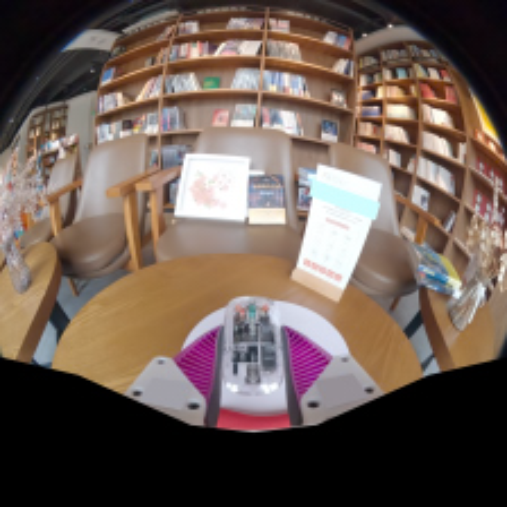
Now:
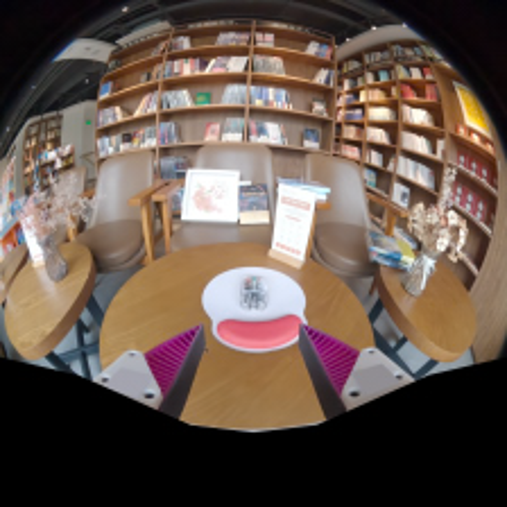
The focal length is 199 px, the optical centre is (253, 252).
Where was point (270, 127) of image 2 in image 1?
[285, 116]
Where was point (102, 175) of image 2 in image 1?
[91, 163]
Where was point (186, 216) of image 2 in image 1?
[181, 211]
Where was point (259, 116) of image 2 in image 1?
[272, 103]
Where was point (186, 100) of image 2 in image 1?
[193, 85]
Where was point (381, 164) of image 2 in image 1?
[399, 164]
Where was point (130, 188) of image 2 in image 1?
[119, 177]
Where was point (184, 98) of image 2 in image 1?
[190, 82]
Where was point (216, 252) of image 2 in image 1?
[211, 269]
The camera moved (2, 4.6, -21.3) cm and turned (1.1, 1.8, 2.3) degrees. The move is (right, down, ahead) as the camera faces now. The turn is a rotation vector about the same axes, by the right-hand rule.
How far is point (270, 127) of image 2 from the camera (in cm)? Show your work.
In image 1: (285, 116)
Lens distortion: too large to triangulate
Estimated depth ≈ 165.4 cm
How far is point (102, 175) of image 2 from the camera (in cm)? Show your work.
In image 1: (91, 163)
Lens distortion: too large to triangulate
Estimated depth ≈ 93.2 cm
